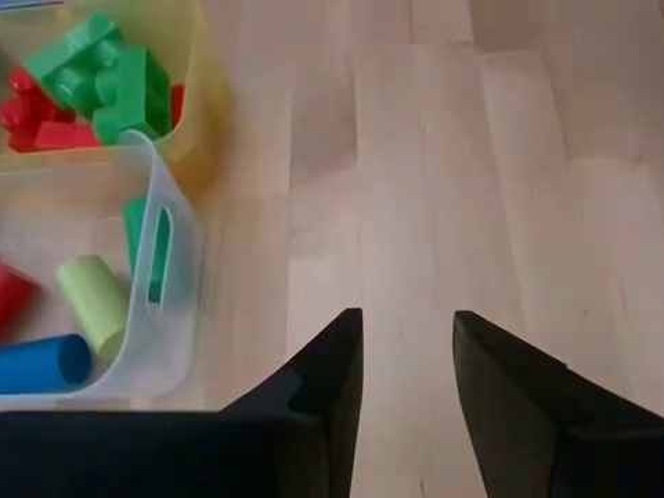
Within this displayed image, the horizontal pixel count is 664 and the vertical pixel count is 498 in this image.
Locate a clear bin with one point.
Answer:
(172,282)

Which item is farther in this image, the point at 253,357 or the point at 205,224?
the point at 205,224

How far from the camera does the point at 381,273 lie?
0.905 feet

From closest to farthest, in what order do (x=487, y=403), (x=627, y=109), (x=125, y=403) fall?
(x=487, y=403) < (x=125, y=403) < (x=627, y=109)

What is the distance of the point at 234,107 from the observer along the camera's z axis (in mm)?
348

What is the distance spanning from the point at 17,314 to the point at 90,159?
11.7 centimetres

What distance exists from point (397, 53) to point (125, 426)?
0.36m

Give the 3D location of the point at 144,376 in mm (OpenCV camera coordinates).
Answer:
(-99, 68, 241)

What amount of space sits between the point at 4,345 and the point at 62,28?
0.22m

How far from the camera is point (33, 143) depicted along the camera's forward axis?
12.75 inches

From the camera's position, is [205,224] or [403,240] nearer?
[403,240]

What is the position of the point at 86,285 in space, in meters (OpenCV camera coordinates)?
(-0.143, 0.021, 0.268)

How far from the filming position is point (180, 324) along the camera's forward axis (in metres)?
0.26

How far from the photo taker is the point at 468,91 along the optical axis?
321mm

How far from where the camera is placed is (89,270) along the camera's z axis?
27.3cm

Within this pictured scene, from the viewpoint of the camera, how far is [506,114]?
30.9cm

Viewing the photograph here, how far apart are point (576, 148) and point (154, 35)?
0.987 ft

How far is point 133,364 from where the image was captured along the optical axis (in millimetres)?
220
